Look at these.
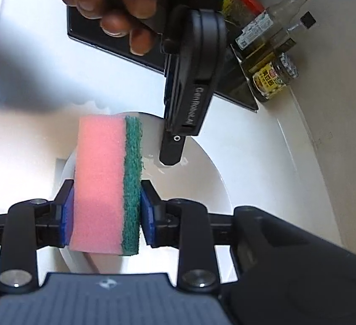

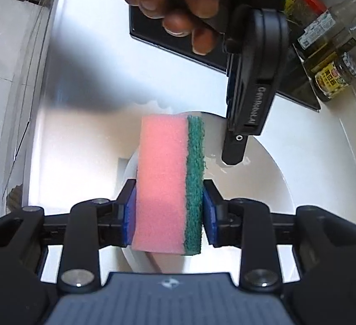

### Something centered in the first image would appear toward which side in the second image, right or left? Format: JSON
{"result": "right"}

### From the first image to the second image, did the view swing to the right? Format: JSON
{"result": "no"}

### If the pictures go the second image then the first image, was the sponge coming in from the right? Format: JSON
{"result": "yes"}

